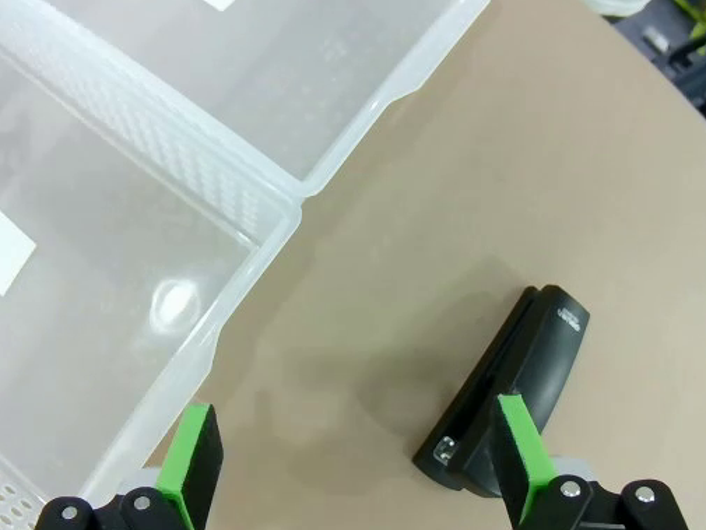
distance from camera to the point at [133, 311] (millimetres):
242
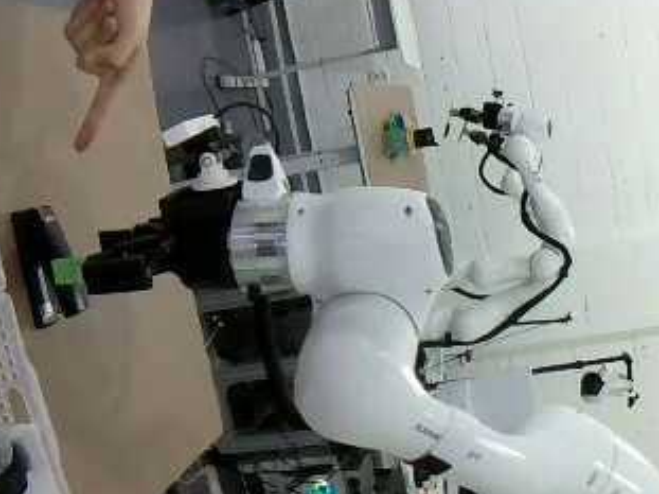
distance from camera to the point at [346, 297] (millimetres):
637
